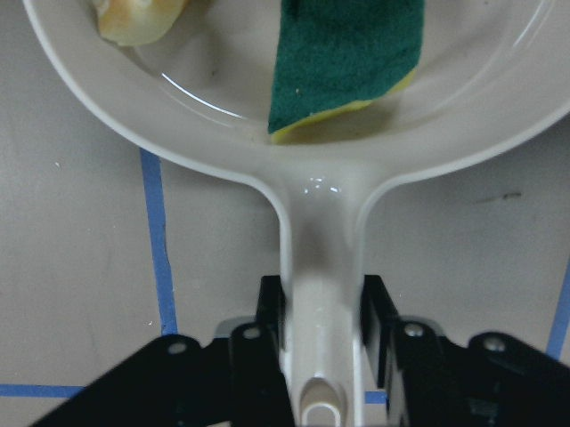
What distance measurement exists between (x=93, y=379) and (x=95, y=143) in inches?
5.63

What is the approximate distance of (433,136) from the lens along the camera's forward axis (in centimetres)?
15.9

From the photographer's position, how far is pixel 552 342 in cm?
24.2

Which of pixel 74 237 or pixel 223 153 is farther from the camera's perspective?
pixel 74 237

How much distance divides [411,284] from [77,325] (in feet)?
0.645

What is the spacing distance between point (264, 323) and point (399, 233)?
0.137 m

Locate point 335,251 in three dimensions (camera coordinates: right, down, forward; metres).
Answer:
(0.017, 0.014, 0.147)

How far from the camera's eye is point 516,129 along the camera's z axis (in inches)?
5.47

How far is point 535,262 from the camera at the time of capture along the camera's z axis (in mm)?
232

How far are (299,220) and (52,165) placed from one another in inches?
5.96

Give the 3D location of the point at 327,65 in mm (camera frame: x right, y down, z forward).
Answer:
(15, -59, 164)

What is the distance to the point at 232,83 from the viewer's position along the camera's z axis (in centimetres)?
18.5

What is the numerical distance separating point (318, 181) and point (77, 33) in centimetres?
10.5

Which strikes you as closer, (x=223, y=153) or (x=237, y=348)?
(x=237, y=348)

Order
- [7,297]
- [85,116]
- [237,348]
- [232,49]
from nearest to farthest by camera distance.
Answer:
[237,348]
[232,49]
[85,116]
[7,297]

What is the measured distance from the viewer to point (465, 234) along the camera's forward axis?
22.8cm

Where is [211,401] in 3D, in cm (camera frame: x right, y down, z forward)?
(-1.9, 4.7, 10.2)

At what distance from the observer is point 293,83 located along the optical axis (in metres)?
0.166

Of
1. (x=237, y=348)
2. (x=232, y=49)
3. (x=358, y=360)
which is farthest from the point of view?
(x=232, y=49)

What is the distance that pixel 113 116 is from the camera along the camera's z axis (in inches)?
5.68

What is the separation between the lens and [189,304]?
239 millimetres

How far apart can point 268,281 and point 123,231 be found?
4.68 inches

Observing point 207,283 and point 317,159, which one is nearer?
point 317,159
